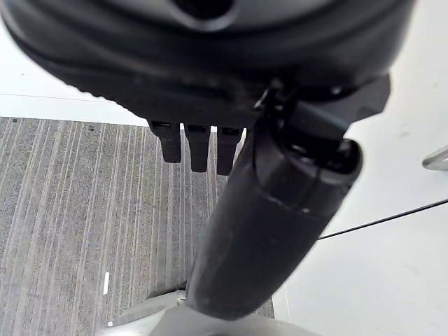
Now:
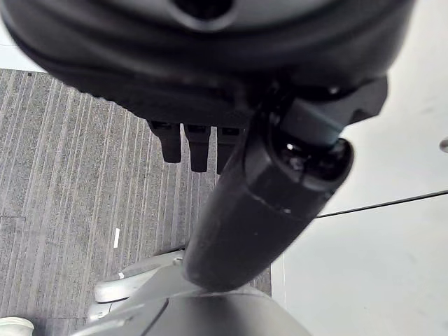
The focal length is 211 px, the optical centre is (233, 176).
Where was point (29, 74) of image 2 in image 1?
[14, 120]
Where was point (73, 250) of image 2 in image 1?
[58, 301]
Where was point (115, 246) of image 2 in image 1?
[105, 292]
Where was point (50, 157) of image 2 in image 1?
[35, 202]
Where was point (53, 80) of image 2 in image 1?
[39, 125]
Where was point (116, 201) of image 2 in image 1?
[105, 242]
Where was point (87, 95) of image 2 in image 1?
[74, 137]
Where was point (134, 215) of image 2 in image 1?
[124, 256]
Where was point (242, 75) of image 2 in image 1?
on the gripper
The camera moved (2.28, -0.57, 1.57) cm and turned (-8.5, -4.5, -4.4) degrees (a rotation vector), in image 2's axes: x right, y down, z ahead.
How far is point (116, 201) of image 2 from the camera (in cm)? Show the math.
Same point in image 1: (105, 242)
Lens distortion: small
Corrected for the turn = (105, 242) rotated by (8.5, 4.5, 4.4) degrees = (127, 198)
Parallax in x = 127 - 116 = 11 px
Pixels from centre = 127 - 233 = -106 px
Depth = (focal length * move right - pixels from centre * move ahead) / parallax = (211 * 2.28 - (-106) * 1.57) / 11 = (481.08 - (-166.42)) / 11 = 647.5 / 11 = 58.9 cm
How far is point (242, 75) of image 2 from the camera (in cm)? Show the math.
Same point in image 1: it moves with the camera, so can't triangulate
Depth by eye ≈ 5.0 cm
